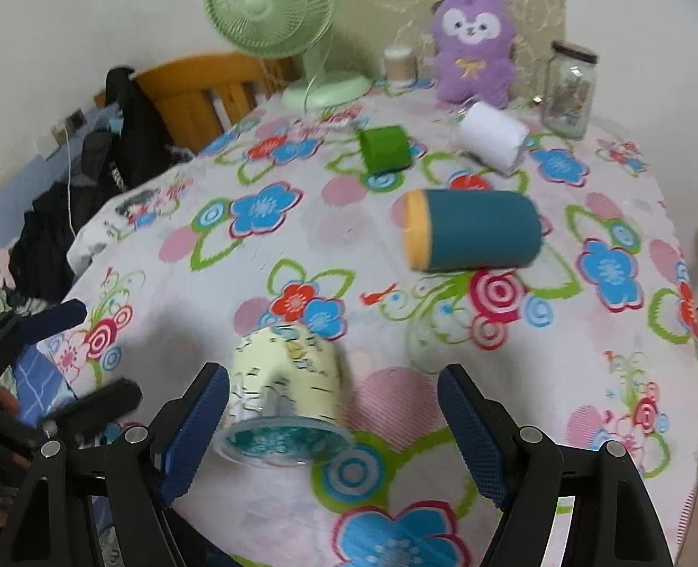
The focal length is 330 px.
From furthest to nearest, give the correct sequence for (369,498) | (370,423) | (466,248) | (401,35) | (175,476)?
(401,35)
(466,248)
(370,423)
(369,498)
(175,476)

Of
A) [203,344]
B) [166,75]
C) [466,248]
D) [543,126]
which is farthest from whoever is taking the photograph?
[166,75]

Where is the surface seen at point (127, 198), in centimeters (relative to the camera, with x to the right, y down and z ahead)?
(-50.1, -19.5, 59.9)

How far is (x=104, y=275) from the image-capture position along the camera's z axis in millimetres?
329

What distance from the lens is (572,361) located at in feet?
0.636

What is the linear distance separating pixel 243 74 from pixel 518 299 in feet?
2.465

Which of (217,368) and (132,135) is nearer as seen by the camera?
(217,368)

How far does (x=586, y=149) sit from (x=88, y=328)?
2.265ft

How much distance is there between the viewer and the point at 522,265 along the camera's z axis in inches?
9.89

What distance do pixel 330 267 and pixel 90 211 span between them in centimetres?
88.4

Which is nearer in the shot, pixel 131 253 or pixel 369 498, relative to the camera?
pixel 369 498

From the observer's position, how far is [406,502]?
0.162 metres

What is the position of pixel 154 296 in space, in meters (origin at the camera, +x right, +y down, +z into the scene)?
(-0.199, 0.014, 0.292)

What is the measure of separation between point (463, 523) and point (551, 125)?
1.642 feet

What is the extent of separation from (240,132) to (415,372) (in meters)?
0.483

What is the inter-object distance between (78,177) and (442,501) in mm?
1291

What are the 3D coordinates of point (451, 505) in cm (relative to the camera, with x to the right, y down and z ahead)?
(6.3, 13.3, 15.5)

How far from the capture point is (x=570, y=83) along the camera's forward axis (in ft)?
1.016

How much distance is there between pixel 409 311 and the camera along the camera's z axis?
0.797 feet

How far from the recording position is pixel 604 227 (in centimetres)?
26.1

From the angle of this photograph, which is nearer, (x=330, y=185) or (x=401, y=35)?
(x=330, y=185)

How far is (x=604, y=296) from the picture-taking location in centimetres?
21.8

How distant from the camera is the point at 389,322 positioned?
240 mm
